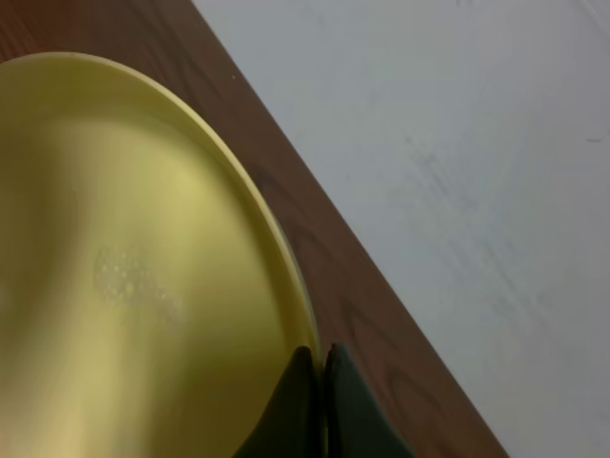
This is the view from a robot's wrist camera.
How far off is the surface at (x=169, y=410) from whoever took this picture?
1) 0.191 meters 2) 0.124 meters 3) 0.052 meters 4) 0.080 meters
2)

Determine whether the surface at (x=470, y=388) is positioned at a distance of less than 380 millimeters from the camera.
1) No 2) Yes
1)

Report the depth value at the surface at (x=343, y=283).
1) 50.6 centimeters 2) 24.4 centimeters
1)

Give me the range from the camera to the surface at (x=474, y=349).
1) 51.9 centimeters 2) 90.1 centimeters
1)

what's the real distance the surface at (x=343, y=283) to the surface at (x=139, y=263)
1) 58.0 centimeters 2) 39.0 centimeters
2)

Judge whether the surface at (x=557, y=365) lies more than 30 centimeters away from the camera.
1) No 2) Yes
2)

